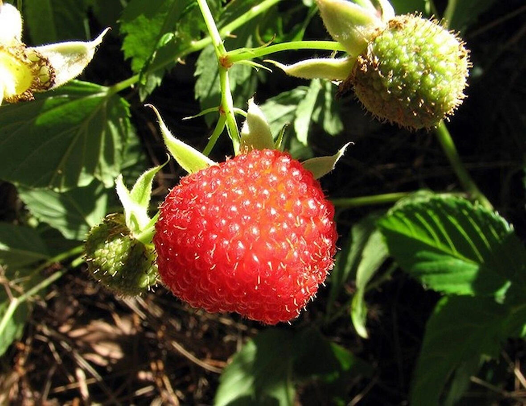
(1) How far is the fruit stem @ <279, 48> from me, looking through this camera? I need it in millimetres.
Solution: 122 mm.
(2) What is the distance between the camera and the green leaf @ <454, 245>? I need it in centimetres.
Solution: 16.1 cm.
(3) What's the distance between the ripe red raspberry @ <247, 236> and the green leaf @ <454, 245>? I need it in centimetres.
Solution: 5.6 cm.
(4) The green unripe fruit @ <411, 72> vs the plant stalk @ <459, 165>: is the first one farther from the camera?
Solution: No.
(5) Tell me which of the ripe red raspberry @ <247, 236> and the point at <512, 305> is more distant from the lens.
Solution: The point at <512, 305>.
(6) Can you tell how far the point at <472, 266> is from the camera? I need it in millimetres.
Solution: 161 mm.
